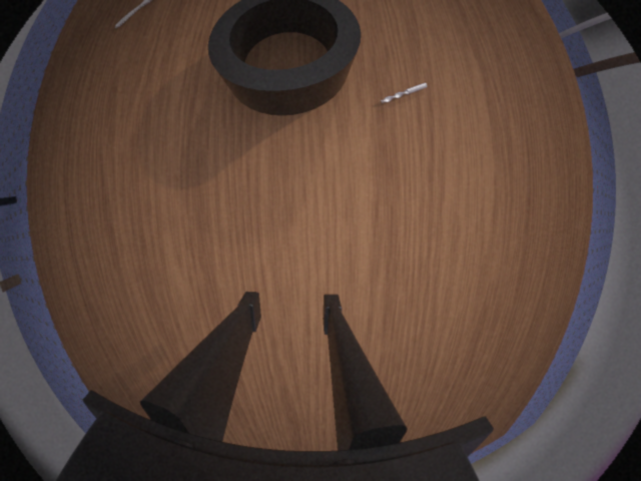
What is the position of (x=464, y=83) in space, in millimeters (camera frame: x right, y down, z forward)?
(151, -164, 165)

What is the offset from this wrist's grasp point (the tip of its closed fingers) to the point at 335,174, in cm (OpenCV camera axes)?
(2.7, -8.8, 5.9)

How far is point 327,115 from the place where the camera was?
167 mm

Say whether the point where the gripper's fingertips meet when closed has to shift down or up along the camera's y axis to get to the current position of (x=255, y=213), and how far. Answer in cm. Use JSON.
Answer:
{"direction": "up", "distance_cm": 5.7}

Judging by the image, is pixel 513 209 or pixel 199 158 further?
pixel 513 209

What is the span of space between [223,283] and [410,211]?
0.576ft

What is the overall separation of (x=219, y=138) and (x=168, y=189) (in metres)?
0.07

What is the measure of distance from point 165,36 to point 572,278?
71.3 centimetres

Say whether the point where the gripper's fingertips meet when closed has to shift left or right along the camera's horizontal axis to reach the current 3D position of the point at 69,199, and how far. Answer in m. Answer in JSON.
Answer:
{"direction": "left", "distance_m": 0.295}

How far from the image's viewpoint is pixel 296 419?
23.0cm

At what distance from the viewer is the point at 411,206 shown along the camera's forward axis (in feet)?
0.61

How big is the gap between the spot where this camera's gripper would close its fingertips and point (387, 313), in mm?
123

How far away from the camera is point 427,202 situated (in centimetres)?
18.7

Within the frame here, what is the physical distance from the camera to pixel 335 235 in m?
0.19

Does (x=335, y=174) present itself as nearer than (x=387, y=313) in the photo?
Yes

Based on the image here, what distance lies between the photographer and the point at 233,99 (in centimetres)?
15.8

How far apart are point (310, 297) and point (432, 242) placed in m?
0.12

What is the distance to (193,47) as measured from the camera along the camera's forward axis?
140 mm

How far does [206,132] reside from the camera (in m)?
0.16

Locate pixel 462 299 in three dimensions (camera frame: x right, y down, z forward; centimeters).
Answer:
(15.5, 6.4, 21.0)

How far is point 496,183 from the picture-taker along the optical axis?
0.618 ft

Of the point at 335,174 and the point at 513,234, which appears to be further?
the point at 513,234

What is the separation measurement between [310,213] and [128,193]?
7.17 inches

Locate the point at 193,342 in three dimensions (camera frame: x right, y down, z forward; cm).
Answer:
(-13.3, 10.7, 19.8)

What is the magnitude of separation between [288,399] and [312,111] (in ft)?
0.98
